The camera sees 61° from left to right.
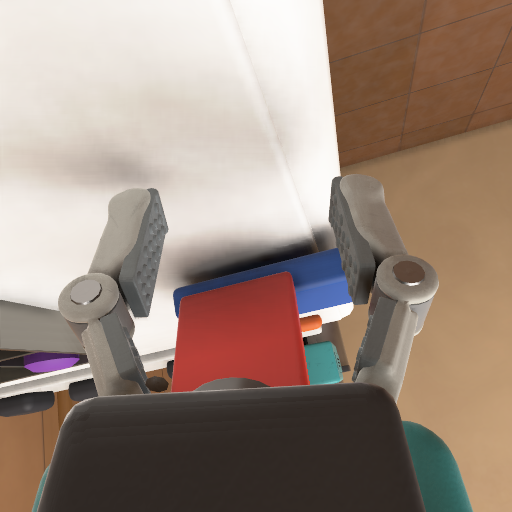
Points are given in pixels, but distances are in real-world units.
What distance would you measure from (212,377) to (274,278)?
57mm

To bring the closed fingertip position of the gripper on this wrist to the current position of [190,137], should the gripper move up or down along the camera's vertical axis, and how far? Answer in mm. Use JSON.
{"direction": "up", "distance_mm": 22}

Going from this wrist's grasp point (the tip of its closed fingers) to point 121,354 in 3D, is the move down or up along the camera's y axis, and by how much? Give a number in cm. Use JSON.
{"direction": "down", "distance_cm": 2.9}

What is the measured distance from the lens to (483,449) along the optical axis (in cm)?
164.5

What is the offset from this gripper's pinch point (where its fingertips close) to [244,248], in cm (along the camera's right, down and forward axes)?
(-0.3, 0.6, 9.6)

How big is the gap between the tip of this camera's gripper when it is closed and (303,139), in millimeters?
37

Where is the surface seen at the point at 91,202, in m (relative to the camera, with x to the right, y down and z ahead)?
(-0.054, -0.017, 0.141)

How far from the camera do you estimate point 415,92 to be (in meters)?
1.595

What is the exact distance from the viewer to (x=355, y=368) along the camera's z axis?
0.087 meters

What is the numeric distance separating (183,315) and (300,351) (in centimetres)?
6.5

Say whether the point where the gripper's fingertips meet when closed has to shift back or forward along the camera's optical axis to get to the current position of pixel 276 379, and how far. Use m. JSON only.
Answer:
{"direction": "forward", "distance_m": 0.054}

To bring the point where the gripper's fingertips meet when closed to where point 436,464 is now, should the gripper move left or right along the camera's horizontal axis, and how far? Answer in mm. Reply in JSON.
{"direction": "right", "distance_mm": 25}

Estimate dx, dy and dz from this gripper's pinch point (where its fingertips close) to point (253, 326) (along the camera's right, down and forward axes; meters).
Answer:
(0.001, 0.042, 0.077)

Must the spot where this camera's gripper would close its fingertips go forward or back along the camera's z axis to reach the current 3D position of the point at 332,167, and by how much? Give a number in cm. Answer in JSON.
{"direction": "forward", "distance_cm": 5.2}

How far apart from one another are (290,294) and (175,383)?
0.065m

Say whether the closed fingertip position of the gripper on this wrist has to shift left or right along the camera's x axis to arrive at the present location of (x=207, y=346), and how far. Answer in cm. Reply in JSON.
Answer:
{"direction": "left", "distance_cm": 2.0}

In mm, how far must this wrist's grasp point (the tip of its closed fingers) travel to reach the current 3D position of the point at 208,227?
63

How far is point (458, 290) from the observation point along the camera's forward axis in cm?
180.6

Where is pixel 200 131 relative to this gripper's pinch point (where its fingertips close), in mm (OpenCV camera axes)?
(-12, -23, -4)

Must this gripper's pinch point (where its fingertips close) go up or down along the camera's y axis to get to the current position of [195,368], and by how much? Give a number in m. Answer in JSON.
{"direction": "down", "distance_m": 0.059}
